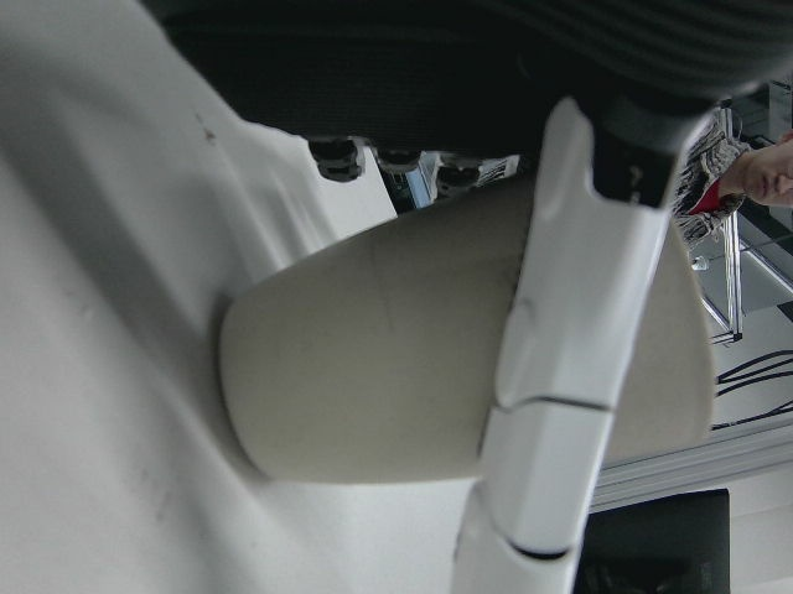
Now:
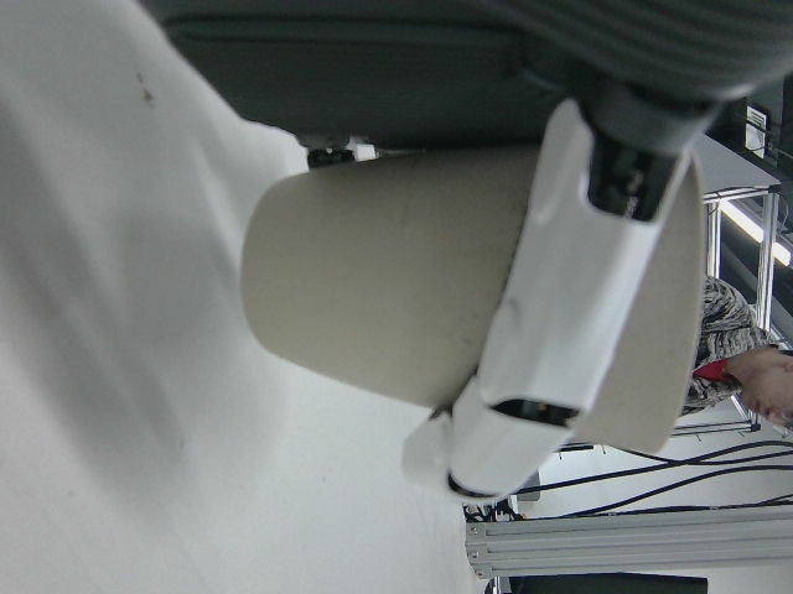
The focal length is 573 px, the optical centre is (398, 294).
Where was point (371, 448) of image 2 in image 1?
hidden
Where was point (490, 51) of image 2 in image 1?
on the gripper
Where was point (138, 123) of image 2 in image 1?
[209, 165]
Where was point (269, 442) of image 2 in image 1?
hidden
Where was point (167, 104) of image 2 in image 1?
[223, 139]
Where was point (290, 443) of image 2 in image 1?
hidden
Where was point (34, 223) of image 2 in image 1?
[168, 290]
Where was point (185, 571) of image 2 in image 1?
out of view
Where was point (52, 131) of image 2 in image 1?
[157, 194]
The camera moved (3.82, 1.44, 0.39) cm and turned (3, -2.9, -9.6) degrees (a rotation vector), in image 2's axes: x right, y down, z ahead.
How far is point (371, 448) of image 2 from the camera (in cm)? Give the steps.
In image 1: hidden, so can't triangulate
Depth by eye ~ 36.5 cm
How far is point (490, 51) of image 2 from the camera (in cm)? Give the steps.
In image 1: it moves with the camera, so can't triangulate
Depth by eye ~ 7.4 cm
